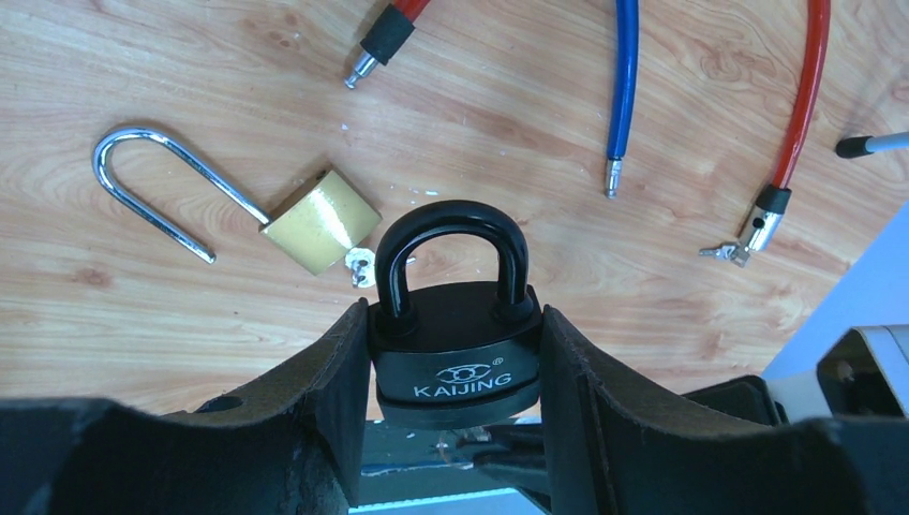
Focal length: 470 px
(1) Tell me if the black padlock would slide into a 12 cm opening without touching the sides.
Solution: Yep.
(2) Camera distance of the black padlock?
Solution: The camera is 13.1 cm from the black padlock.
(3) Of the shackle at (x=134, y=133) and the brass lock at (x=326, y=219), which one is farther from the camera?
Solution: The brass lock is the farther one.
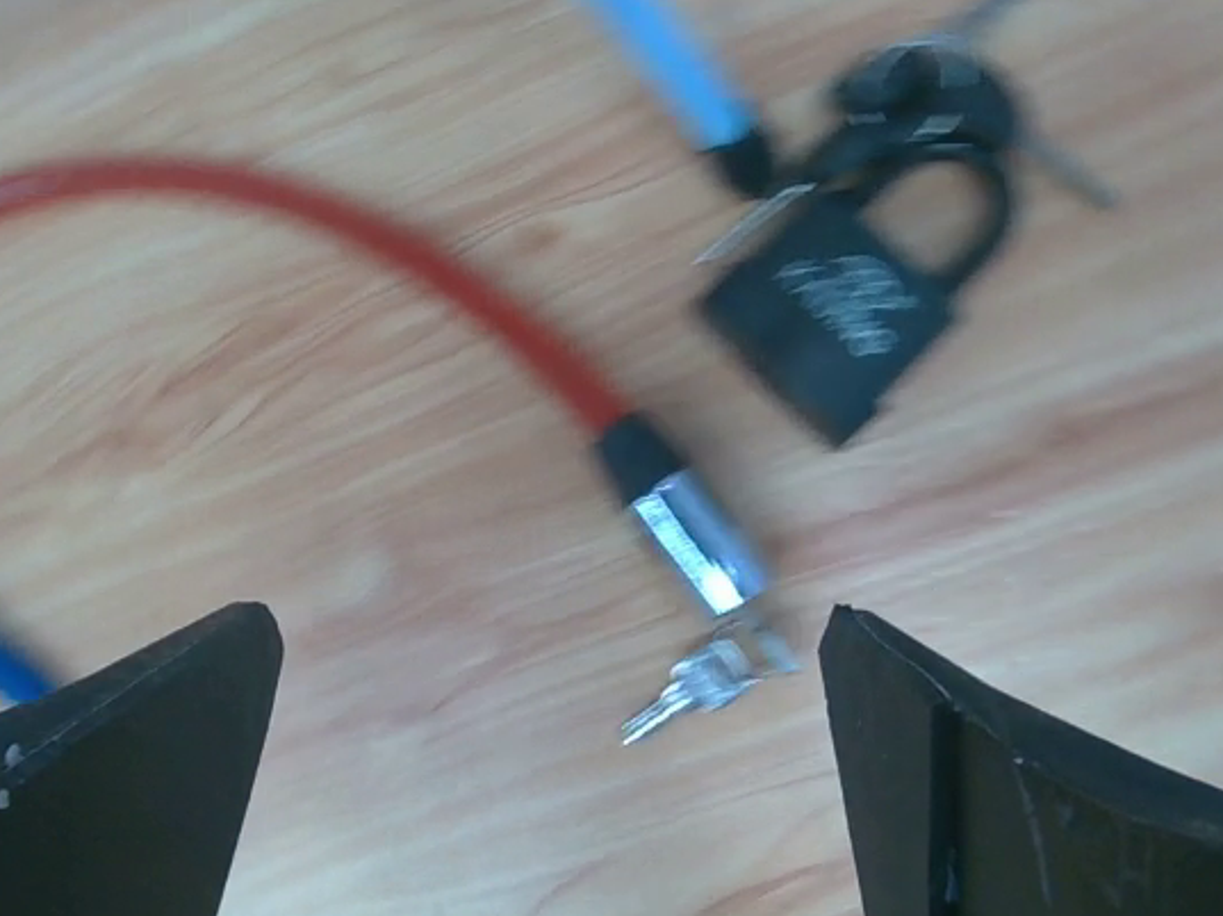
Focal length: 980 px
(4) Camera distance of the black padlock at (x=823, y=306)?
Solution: The camera is 25.4 cm from the black padlock at (x=823, y=306).
